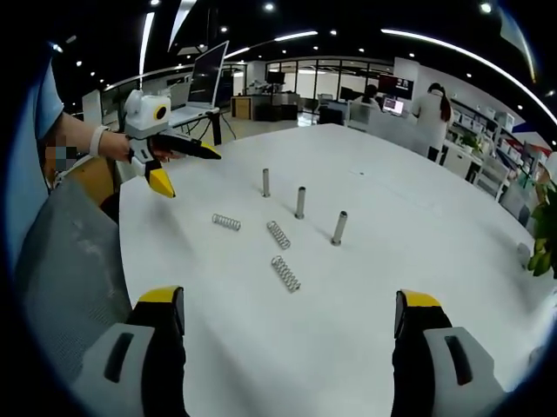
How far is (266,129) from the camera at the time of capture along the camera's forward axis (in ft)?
12.134

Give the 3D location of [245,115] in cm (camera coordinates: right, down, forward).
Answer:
(-108.5, -263.3, 445.9)

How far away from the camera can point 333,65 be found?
4.366 metres

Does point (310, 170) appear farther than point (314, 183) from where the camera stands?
Yes

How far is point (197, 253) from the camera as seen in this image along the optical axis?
0.247 m

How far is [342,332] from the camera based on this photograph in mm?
167

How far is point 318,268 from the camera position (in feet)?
0.788

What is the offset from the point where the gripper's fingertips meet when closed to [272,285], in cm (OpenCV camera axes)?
(-2.0, 2.9, 9.1)

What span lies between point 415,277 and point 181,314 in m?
0.296

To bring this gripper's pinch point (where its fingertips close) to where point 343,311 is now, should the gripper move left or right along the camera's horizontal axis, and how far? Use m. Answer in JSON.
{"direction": "right", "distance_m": 0.064}

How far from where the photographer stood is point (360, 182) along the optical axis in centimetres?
44.3

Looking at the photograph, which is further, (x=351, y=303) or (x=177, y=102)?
(x=177, y=102)

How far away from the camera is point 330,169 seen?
0.488m

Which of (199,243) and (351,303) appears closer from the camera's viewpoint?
(351,303)

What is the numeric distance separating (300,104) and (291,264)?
19.489ft

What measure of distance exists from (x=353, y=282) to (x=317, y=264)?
57 millimetres

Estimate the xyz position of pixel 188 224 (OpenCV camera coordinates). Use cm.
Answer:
(-17.2, 2.1, 29.4)

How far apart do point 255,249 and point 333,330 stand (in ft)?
0.505

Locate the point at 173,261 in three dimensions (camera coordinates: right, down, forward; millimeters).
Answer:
(-165, 72, 230)

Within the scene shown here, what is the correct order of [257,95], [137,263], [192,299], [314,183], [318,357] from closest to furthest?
[318,357], [192,299], [137,263], [314,183], [257,95]

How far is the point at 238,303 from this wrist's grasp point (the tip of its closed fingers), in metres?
0.100

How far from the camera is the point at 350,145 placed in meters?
0.699

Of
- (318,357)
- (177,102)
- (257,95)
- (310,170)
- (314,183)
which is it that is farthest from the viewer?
(177,102)

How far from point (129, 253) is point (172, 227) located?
99 mm

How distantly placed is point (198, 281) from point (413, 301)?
232 millimetres

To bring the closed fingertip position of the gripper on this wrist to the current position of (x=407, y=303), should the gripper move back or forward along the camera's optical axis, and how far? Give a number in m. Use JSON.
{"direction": "back", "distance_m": 0.064}

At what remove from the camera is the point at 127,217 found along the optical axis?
29.5 centimetres
